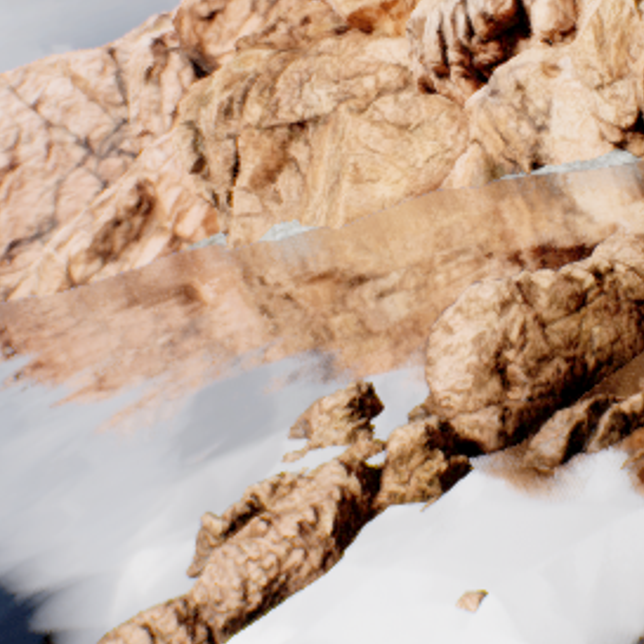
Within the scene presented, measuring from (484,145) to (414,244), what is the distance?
12774 mm

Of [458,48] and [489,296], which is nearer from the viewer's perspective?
[489,296]

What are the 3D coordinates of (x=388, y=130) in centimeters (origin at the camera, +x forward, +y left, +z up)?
(5427, -478, 1407)

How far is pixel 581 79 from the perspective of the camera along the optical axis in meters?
35.0

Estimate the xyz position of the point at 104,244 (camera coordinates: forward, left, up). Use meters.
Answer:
(78.26, 20.55, 8.20)

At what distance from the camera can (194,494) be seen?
64.3 feet

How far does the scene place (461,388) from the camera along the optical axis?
15813 mm

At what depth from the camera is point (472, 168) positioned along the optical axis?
4727 centimetres

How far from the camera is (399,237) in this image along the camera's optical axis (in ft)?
130

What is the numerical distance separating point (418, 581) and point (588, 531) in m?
2.74

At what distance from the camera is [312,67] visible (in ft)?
202

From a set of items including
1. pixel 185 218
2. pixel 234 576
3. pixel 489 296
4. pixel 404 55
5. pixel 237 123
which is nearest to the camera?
pixel 234 576

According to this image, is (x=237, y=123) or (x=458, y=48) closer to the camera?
(x=458, y=48)

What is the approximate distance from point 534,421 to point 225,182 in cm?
5311

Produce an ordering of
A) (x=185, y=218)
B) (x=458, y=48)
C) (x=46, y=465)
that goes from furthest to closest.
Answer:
(x=185, y=218) → (x=458, y=48) → (x=46, y=465)

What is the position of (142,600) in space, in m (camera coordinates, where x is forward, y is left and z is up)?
(16.06, 3.09, -4.86)

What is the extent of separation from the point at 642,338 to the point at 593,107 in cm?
2333

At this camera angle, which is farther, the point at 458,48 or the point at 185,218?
the point at 185,218

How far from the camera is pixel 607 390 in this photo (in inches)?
602

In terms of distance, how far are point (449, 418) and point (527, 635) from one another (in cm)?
580

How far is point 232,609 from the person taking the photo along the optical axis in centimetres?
1366

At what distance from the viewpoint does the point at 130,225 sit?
257 ft

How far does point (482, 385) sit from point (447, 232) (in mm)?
21355
